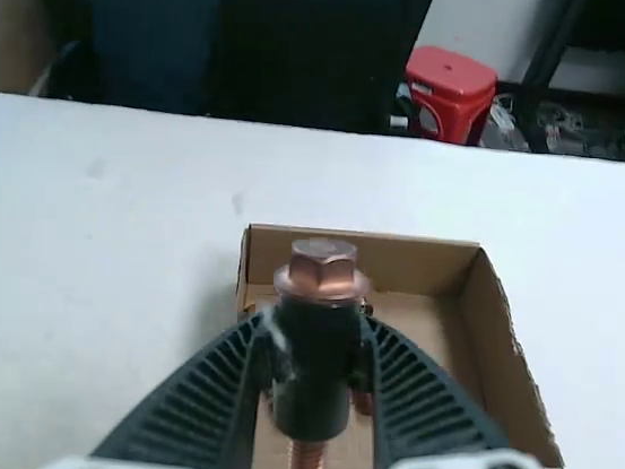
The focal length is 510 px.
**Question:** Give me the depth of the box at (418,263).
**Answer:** 346 mm

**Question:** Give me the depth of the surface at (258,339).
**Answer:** 117 mm

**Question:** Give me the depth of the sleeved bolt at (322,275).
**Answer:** 114 mm

